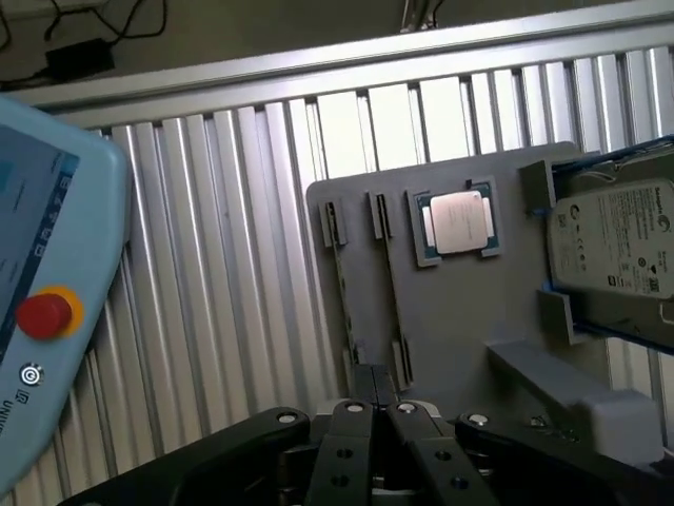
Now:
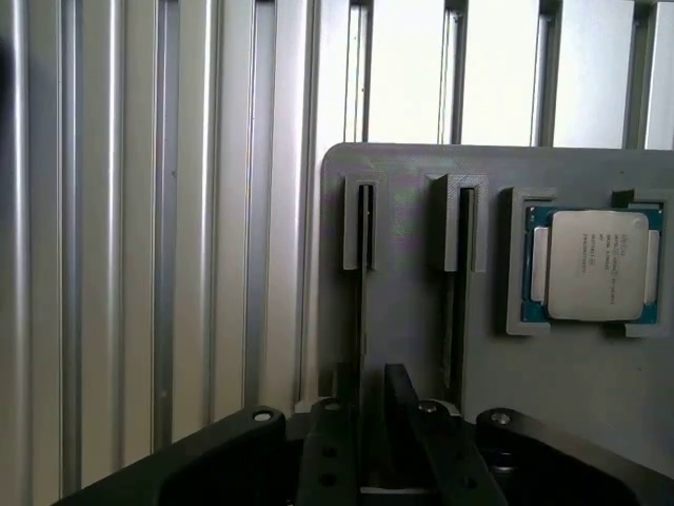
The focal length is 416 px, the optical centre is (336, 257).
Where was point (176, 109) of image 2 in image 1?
[222, 179]
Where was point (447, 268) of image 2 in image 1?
[377, 237]
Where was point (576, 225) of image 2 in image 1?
[443, 203]
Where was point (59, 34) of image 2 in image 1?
[153, 151]
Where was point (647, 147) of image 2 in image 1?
[482, 151]
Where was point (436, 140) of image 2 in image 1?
[365, 170]
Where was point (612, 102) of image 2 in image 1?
[458, 131]
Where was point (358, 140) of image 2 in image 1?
[324, 178]
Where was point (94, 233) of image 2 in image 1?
[189, 254]
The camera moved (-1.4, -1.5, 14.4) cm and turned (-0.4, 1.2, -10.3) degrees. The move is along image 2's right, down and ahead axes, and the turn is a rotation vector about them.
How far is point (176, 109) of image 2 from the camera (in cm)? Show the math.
Match in image 1: (222, 179)
Lens distortion: small
Without the rotation = (222, 179) rotated by (0.4, -1.2, 10.3) degrees = (229, 155)
Disparity in x = 229 - 176 = 53 px
Pixels from centre = 229 - 336 = -107 px
Depth = (focal length × move right - pixels from centre × move ahead) / disparity = (416 × (-1.4) - (-107) × 14.4) / 53 = (-582.4 - (-1540.8)) / 53 = 958.4 / 53 = 18.1 cm
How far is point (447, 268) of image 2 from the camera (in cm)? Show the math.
Match in image 1: (377, 237)
Lens distortion: small
Without the rotation = (377, 237) rotated by (0.4, -1.2, 10.3) degrees = (371, 241)
Disparity in x = 371 - 447 = -76 px
Pixels from centre = 371 - 336 = 35 px
Depth = (focal length × move right - pixels from centre × move ahead) / disparity = (416 × (-1.4) - 35 × 14.4) / (-76) = (-582.4 - 504) / (-76) = -1086.4 / (-76) = 14.3 cm
